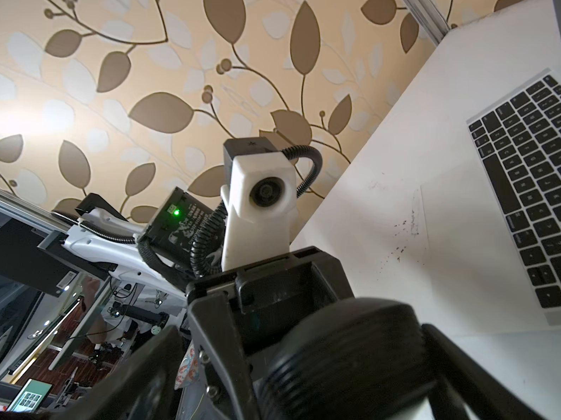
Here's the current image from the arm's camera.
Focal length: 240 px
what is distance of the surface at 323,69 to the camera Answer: The depth at the surface at 323,69 is 0.651m.
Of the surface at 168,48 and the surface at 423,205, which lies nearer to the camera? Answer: The surface at 168,48 and the surface at 423,205 differ in depth, and the closer of them is the surface at 423,205.
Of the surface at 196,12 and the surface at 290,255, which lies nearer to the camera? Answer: Looking at the surface at 196,12 and the surface at 290,255, what sits nearer the lens is the surface at 290,255.
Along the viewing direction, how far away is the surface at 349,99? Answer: Along the camera's viewing axis, the surface at 349,99 is 0.686m out.
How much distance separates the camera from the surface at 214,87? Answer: The depth of the surface at 214,87 is 0.640m.
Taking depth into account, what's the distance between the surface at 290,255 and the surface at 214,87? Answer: A string stretched from the surface at 290,255 to the surface at 214,87 would measure 0.606m.
